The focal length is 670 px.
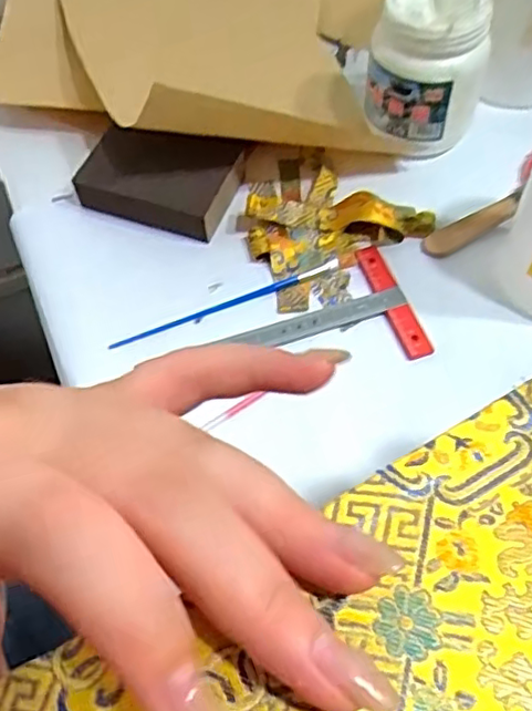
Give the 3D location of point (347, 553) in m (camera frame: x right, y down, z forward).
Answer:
(0.017, 0.042, 0.140)

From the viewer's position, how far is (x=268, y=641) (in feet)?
0.41

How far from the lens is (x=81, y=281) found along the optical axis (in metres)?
0.49

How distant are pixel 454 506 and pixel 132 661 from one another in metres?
0.08

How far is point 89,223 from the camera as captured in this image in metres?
0.48

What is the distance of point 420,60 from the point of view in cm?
43.6

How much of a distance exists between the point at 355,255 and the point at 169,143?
13.9cm

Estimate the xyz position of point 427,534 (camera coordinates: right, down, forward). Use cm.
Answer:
(3.8, 4.2, 15.6)

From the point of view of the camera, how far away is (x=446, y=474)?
164 millimetres

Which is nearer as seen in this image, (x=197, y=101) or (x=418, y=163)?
(x=197, y=101)

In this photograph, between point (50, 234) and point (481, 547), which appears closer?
point (481, 547)

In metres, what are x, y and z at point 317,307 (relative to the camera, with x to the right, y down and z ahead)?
(0.033, -0.030, 0.421)

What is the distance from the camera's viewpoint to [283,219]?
451mm

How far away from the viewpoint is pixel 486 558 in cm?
15.2

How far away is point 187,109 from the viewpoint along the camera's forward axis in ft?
1.34

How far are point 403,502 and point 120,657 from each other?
0.247 ft

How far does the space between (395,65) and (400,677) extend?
15.95 inches

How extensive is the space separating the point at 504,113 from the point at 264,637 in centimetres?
48.6

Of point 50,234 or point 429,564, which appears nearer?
point 429,564

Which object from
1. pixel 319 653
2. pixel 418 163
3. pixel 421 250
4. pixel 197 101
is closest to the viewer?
pixel 319 653

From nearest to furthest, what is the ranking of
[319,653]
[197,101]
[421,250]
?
1. [319,653]
2. [197,101]
3. [421,250]

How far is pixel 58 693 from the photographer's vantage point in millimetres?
142

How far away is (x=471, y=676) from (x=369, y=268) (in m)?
0.32
